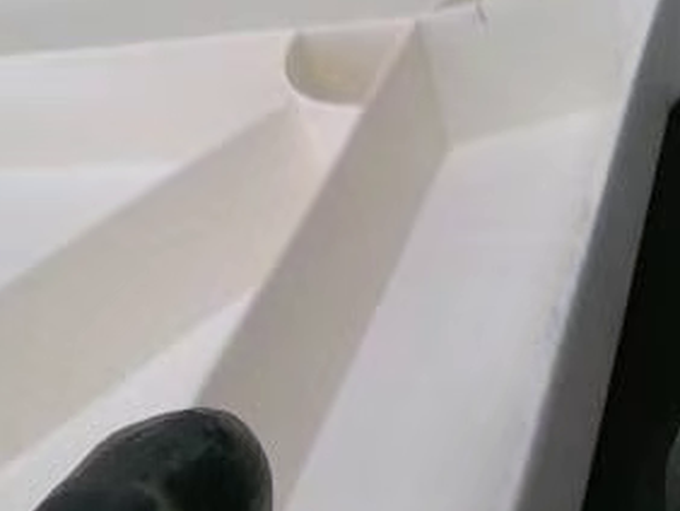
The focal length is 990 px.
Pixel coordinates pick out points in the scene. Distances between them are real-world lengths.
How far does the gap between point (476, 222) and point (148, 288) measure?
71 mm

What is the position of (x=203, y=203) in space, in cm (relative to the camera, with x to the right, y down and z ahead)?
(-2.9, -1.1, 21.3)

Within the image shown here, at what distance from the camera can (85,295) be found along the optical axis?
7.88 inches

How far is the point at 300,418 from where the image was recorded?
0.553 feet

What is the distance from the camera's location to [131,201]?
0.672 ft

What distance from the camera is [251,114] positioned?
252 mm

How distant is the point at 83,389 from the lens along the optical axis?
20.1cm

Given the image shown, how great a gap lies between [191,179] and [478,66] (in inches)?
2.87

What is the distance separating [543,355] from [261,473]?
1.99 inches

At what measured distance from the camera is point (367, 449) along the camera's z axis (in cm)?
16.4

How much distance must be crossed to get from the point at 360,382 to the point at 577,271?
0.050 meters

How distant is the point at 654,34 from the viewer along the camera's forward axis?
21.3 centimetres

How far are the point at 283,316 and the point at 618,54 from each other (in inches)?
4.33

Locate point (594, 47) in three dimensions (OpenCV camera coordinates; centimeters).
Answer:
(5.9, -4.7, 22.8)

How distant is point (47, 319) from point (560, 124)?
4.90 inches

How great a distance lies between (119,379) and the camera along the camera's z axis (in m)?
0.205

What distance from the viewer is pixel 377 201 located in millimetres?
203

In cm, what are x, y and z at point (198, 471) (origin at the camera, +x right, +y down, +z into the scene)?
(-1.2, 1.9, 8.5)
